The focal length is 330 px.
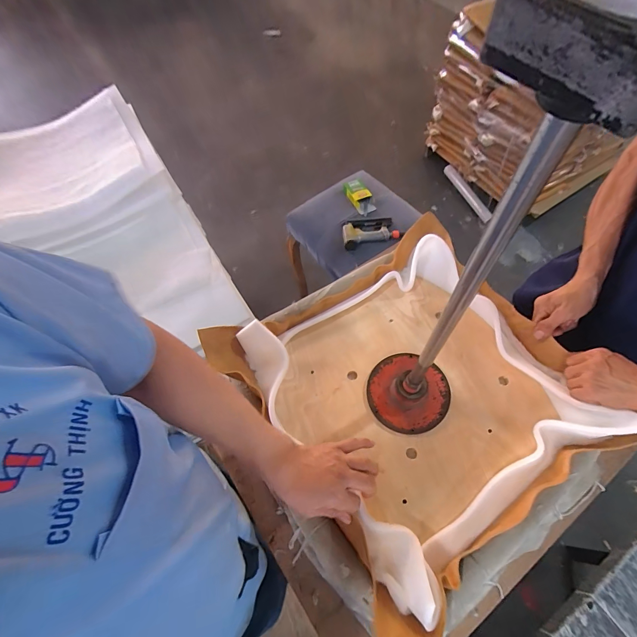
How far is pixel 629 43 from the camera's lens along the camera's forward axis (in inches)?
4.32

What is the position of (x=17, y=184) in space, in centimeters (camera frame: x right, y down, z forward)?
(-99.0, -43.6, 121.3)

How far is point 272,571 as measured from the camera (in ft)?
1.698

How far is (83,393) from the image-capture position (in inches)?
8.92

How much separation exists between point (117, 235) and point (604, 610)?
5.409ft

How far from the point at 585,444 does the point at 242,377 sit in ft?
1.848

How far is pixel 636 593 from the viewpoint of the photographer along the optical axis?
0.657 meters

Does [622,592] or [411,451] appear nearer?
[411,451]

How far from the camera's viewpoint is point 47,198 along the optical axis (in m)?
1.171

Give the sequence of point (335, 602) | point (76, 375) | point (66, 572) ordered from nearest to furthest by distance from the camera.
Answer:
point (66, 572), point (76, 375), point (335, 602)

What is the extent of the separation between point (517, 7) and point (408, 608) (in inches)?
21.86

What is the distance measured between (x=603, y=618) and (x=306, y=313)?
0.925 m

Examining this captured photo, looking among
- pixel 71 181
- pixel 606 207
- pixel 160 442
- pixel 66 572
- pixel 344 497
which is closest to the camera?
pixel 66 572

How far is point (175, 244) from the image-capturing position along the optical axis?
1.091 m

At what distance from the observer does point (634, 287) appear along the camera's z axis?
491 mm

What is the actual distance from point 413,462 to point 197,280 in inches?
31.79

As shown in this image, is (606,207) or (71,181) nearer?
(606,207)

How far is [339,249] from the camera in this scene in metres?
1.384

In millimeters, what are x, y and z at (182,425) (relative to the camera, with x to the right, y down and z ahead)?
(-164, 133, 411)

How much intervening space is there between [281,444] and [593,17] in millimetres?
454

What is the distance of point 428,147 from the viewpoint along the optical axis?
2465 millimetres

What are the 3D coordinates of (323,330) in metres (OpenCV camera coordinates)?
(0.012, 0.027, 0.679)

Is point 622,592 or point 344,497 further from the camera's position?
point 622,592
